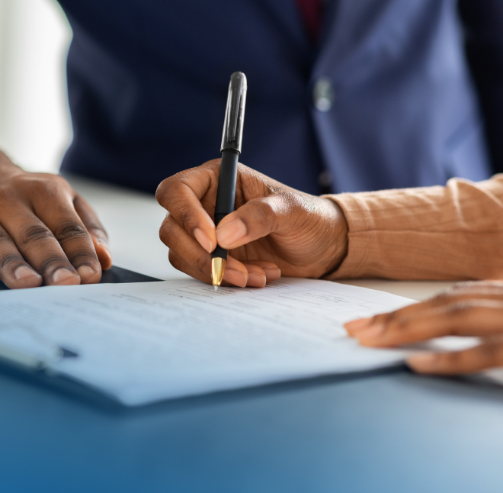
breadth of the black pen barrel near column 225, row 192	0.4 inches
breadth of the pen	0.4 inches
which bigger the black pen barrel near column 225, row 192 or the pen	The pen
